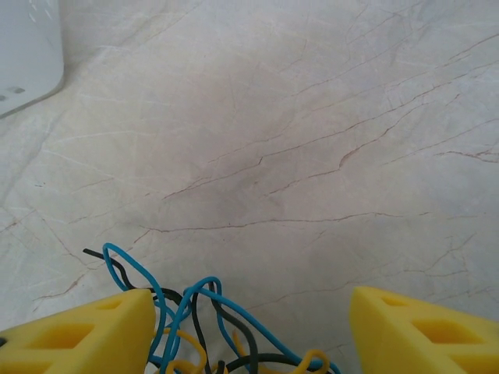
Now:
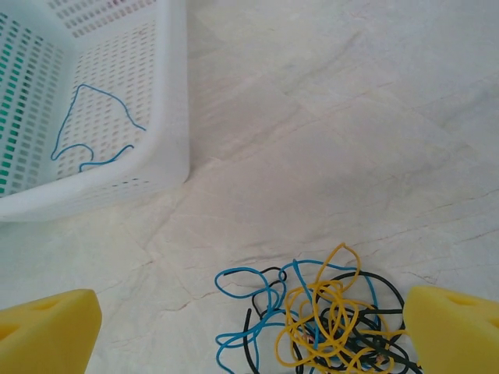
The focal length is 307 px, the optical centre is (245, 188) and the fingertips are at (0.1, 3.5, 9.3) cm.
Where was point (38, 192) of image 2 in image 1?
out of view
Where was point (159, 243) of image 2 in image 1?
[26, 191]
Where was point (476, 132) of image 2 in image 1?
out of view
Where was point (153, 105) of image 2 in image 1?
out of view
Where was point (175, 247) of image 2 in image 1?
[51, 192]
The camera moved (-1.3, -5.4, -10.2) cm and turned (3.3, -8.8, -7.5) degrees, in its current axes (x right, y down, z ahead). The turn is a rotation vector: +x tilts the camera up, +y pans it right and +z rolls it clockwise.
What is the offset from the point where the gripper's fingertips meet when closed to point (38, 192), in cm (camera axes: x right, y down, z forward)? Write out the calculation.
In image 1: out of view, so can't triangulate
Estimated depth ≈ 21.1 cm
Right of the camera ≈ -14.4 cm
Down from the camera ≈ 0.3 cm
From the fingertips = (right, down, depth) − fingertips = (-14.4, 0.3, 21.1) − (0.1, 3.5, 9.3) = (-14.5, -3.2, 11.8) cm
Would closing now pinch that exact spot? no
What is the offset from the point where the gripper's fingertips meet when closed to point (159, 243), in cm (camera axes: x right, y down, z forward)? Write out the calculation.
In image 1: (26, 191)
Lens distortion: small
With the camera's turn undone = (26, 191) rotated by (-3.3, 8.8, 7.5) degrees = (91, 184)
Shift in x = 91 − 159 = -68 px
Pixels from centre = 91 − 245 = -154 px
Depth = (focal length × move right − pixels from centre × move ahead) ÷ shift = (307 × (-1.3) − (-154) × (-10.2)) ÷ (-68) = (-399.1 − 1570.8) ÷ (-68) = -1969.9 ÷ (-68) = 29.0 cm
Right of the camera = (x − centre x) × depth ÷ focal length = (159 − 245) × 29.0 ÷ 307 = -8.1 cm
Down from the camera = (y − centre y) × depth ÷ focal length = (243 − 188) × 29.0 ÷ 307 = 5.2 cm
From the fingertips = (right, down, depth) − fingertips = (-8.1, 5.2, 29.0) − (0.1, 3.5, 9.3) = (-8.2, 1.7, 19.7) cm
Would closing now pinch that exact spot? no
